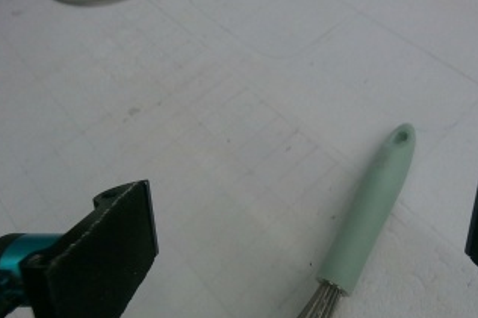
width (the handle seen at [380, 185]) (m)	0.022
